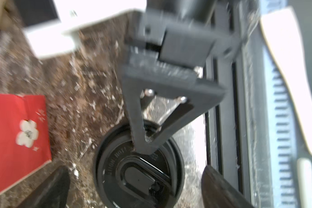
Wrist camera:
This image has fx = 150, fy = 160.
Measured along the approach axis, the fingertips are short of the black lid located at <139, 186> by 2cm.
